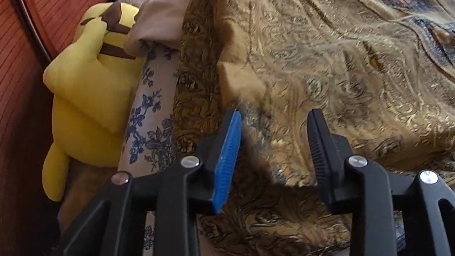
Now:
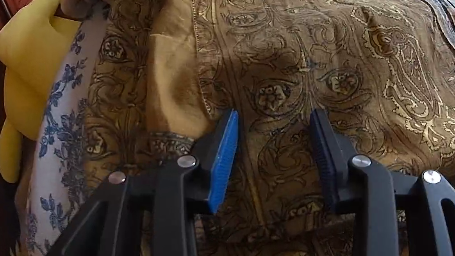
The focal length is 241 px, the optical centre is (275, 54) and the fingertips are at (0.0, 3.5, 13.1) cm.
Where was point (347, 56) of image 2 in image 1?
[355, 72]
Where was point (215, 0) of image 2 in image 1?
[260, 41]
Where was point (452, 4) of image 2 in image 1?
[439, 25]
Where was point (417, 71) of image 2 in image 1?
[404, 82]
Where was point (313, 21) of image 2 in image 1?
[330, 53]
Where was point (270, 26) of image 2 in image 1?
[301, 57]
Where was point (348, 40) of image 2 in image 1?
[355, 62]
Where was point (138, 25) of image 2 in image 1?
[202, 64]
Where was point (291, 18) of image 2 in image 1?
[315, 50]
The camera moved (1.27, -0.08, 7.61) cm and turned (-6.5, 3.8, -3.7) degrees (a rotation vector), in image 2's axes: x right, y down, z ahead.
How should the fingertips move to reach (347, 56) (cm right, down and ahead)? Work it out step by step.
Same point in image 1: (355, 72)
Lens distortion: too large to triangulate
Depth by eye: about 14.1 cm
Right of the camera: about 4.4 cm
Down from the camera: about 0.1 cm
From the fingertips = (right, down, depth) - fingertips = (4.4, 0.1, 14.1) - (0.0, 3.5, 13.1) = (4.4, -3.4, 1.0) cm
Between the fingers? no
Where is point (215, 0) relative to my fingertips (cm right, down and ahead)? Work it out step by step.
Same point in image 1: (260, 41)
Lens distortion: too large to triangulate
Depth by eye: about 16.8 cm
Right of the camera: about -4.4 cm
Down from the camera: about -3.9 cm
From the fingertips = (right, down, depth) - fingertips = (-4.4, -3.9, 16.8) - (0.0, 3.5, 13.1) = (-4.4, -7.4, 3.7) cm
Between the fingers? no
